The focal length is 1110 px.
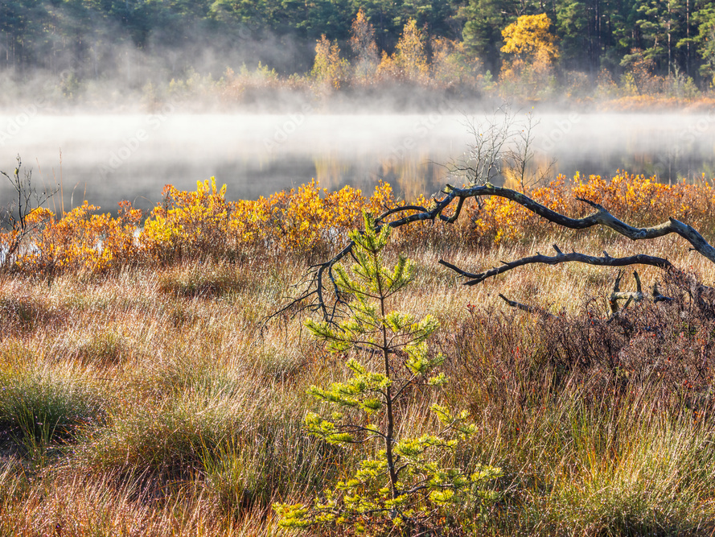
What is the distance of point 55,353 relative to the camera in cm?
805

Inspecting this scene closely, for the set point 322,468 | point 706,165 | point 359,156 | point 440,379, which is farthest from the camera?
point 359,156

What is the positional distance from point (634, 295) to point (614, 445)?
284 centimetres

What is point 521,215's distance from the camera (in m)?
16.9

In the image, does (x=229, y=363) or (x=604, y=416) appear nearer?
(x=604, y=416)

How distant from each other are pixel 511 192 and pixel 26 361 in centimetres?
330

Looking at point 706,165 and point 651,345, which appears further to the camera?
point 706,165

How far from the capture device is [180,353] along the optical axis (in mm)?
7663

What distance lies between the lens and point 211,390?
6.27 metres

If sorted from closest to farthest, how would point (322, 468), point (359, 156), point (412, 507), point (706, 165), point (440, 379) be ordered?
point (440, 379), point (412, 507), point (322, 468), point (706, 165), point (359, 156)

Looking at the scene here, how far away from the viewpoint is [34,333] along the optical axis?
913 centimetres

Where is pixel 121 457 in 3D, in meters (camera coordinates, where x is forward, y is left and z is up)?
(5.40, 1.14, -0.92)

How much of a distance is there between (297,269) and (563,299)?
4.39 m

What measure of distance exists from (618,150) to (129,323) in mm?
47430

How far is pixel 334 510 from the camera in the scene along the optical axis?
4.05 m

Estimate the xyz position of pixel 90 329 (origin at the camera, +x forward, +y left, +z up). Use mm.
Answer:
(8982, 2154, -493)

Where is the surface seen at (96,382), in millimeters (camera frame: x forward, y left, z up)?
(6889, 1617, -702)

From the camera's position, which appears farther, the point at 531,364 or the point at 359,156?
the point at 359,156

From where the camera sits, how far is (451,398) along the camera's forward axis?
619 centimetres

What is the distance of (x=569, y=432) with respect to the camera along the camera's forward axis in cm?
548

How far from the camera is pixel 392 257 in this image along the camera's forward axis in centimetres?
1438

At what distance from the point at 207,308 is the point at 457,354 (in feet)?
13.2

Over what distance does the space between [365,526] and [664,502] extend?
1131 mm
